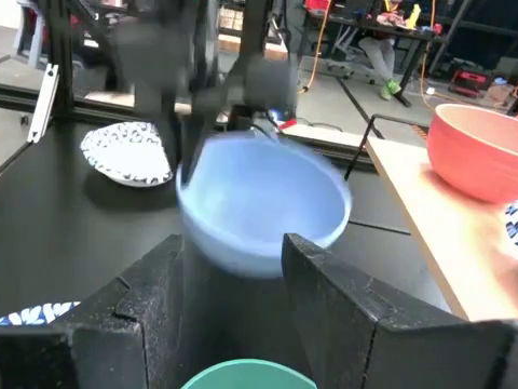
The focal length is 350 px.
gripper tip distance to the pink bowl located at <492, 151>: 34.2 cm
remaining stroke from the gripper tips to the blue bowl located at <267, 190>: 24.2 cm
required lateral move for the blue bowl located at <267, 190>: Right
